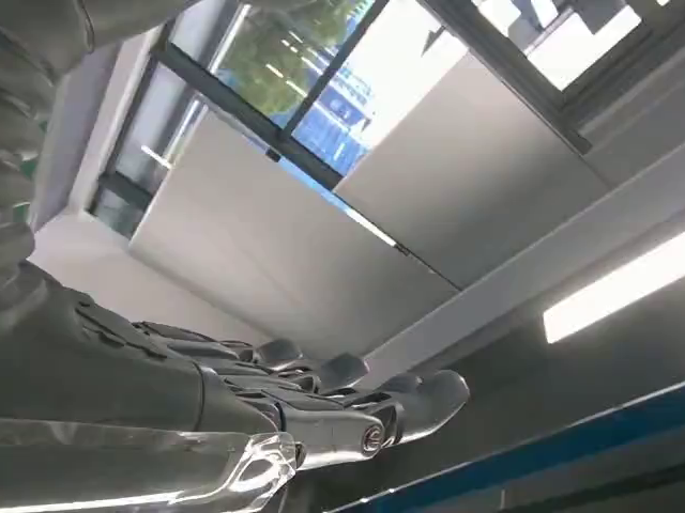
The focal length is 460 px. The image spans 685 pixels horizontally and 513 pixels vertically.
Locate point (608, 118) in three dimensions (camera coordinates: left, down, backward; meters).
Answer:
(-1.550, -0.808, -2.663)

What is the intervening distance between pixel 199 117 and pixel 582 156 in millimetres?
2450

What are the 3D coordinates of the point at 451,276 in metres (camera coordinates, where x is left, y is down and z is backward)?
(-0.830, 0.152, -3.532)

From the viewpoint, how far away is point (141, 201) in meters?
3.814

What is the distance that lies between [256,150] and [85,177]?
4.650 ft

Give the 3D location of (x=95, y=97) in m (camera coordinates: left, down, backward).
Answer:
(1.590, -1.025, -2.995)

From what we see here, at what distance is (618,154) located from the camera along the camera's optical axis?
276.4 cm

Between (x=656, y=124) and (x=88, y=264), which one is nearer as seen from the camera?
(x=656, y=124)

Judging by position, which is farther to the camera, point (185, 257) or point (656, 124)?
point (185, 257)

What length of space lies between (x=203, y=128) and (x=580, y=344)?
2.804 metres

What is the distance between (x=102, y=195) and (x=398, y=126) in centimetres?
260.1

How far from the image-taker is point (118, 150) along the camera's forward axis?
3601 millimetres

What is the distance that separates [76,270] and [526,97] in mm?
3394

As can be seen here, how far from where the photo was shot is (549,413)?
109.01 inches

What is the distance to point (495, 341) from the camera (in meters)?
3.475

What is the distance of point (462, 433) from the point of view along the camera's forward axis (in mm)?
3265

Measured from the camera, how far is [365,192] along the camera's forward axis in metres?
3.219

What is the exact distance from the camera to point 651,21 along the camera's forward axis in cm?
234.6

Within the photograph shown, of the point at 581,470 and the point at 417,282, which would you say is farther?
the point at 417,282

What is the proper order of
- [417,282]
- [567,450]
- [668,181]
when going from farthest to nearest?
[417,282]
[668,181]
[567,450]

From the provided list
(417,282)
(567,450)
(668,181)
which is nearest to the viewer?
(567,450)

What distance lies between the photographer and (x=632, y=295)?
183.5cm

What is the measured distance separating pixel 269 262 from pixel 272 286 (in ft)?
0.861
